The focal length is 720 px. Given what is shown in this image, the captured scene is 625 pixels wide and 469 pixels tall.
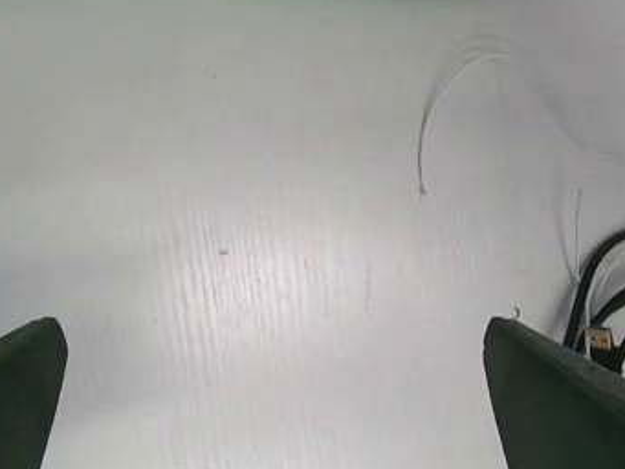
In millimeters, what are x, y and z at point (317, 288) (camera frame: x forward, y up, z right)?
(358, -27, 2)

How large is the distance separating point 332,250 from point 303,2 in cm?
12.4

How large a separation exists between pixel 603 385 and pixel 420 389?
0.280 metres

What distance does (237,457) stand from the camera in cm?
33.9

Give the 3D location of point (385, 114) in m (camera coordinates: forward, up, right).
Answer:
(0.375, 0.062, 0.037)

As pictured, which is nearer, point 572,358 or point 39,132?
point 572,358

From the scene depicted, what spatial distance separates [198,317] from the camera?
335mm

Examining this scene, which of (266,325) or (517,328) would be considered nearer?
(517,328)

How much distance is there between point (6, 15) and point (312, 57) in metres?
0.143

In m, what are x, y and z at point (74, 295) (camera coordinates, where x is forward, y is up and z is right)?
(0.314, -0.027, -0.106)

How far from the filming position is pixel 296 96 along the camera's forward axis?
1.170ft

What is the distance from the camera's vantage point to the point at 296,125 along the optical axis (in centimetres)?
35.6

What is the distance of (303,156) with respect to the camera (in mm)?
357

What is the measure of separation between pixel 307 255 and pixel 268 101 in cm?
7.7

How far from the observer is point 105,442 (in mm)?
317

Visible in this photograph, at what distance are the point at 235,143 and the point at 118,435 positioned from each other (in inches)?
5.73

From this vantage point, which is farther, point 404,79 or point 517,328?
point 404,79

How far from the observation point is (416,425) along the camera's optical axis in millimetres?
376

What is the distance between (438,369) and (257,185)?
13.7 centimetres

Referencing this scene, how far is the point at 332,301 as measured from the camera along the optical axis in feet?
1.181

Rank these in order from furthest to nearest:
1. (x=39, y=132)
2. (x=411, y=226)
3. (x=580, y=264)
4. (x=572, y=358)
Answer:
(x=580, y=264) > (x=411, y=226) > (x=39, y=132) > (x=572, y=358)

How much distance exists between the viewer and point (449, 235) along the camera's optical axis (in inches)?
15.23

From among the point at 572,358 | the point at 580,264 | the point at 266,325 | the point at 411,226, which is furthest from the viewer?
the point at 580,264
